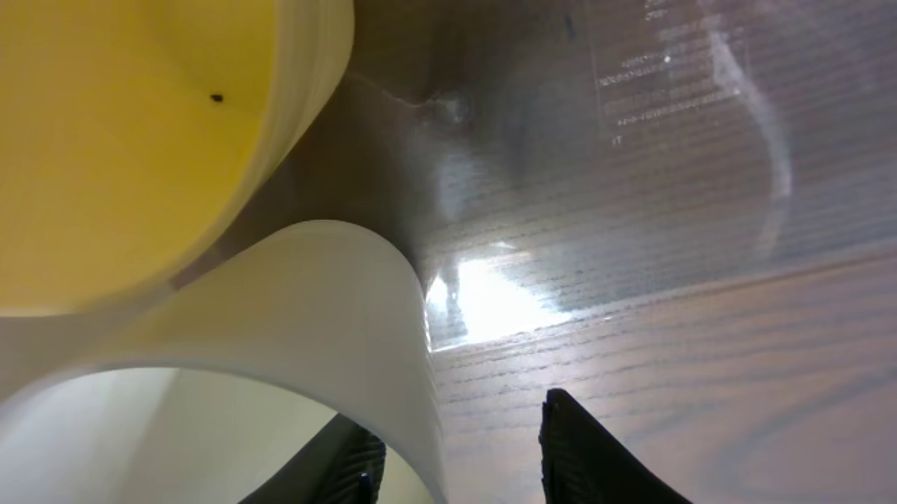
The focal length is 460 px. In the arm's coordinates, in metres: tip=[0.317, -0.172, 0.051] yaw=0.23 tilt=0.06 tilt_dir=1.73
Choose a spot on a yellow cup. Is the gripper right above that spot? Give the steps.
Yellow cup: pixel (166, 91)
Where the gripper would land: (448, 282)
Gap right in the image ≈ -0.075 m
Gap up in the image ≈ 0.061 m
Image right, in the arm's axes = (cos(yaw), sin(yaw)) = (cos(0.23), sin(0.23)) = (0.974, 0.228)
Image up, in the arm's axes = (-sin(yaw), cos(yaw)) = (-0.228, 0.974)
Move = gap right * image right + gap up * image up = -0.075 * (0.974, 0.228) + 0.061 * (-0.228, 0.974) = (-0.087, 0.042) m
Target = tip + move = (0.317, -0.172) + (-0.087, 0.042) = (0.230, -0.130) m
Length of the move = sqrt((-0.087)^2 + 0.042^2) = 0.097 m
Lined up (within 0.02 m)? 0.097 >= 0.02, so no
